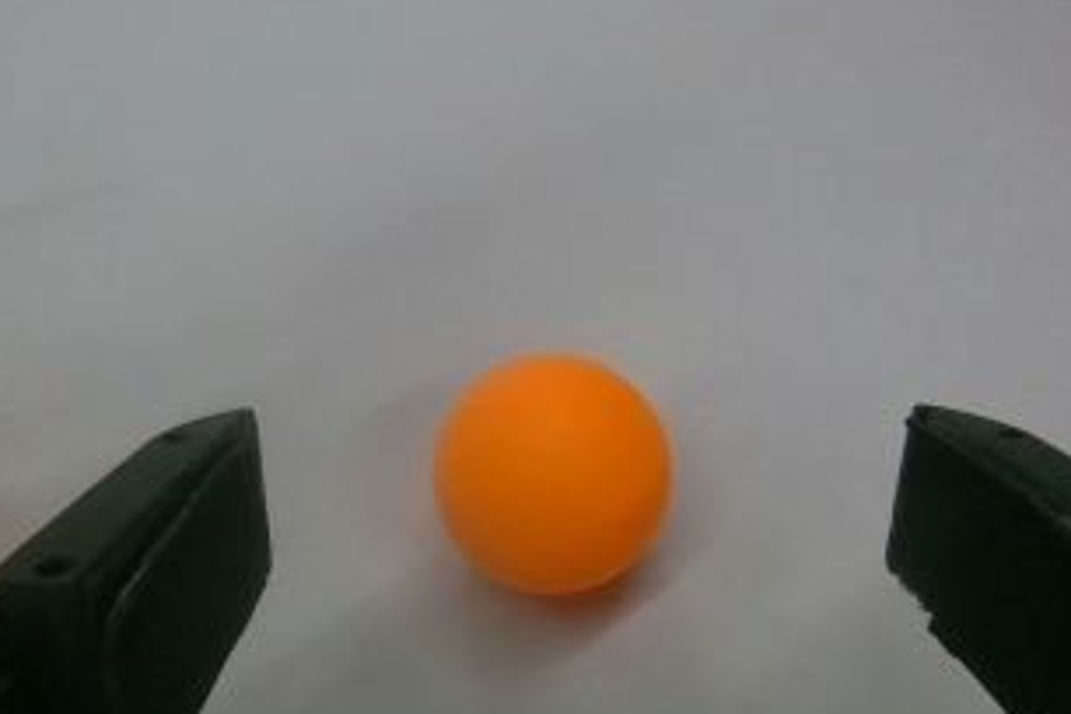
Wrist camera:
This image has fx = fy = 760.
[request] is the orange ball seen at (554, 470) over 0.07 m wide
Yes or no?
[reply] No
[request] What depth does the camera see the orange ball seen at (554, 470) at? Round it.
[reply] Approx. 11 cm
